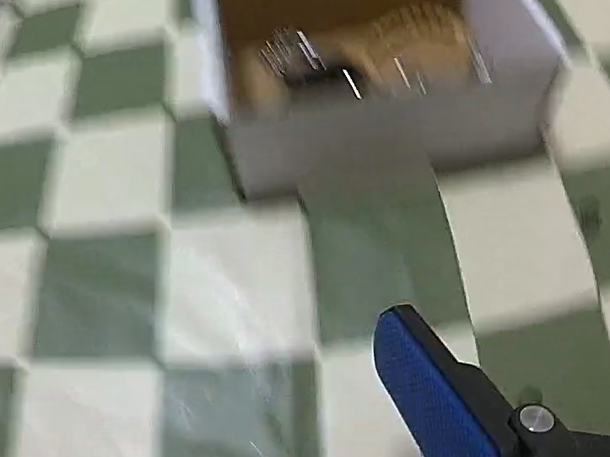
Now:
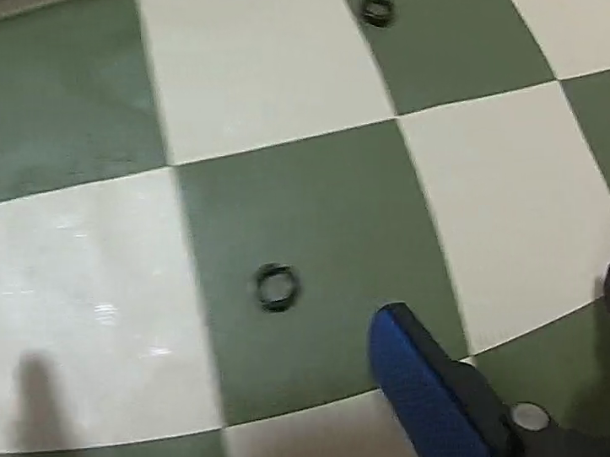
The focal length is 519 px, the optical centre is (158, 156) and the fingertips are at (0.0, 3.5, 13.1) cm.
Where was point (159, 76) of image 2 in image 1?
[461, 266]
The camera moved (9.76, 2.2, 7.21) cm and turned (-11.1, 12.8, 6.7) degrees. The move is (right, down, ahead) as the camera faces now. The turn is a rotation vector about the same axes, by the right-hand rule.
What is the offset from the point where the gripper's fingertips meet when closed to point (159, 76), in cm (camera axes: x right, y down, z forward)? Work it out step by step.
Same point in image 1: (461, 266)
Lens distortion: too large to triangulate
Depth by eye ≈ 17.4 cm
Right of the camera = (x - centre x) × depth / focal length = (159 - 158) × 17.4 / 519 = 0.0 cm
Down from the camera = (y - centre y) × depth / focal length = (76 - 156) × 17.4 / 519 = -2.7 cm
From the fingertips = (right, down, depth) - fingertips = (0.0, -2.7, 17.4) - (0.0, 3.5, 13.1) = (0.0, -6.2, 4.3) cm
Would closing now pinch that exact spot? no
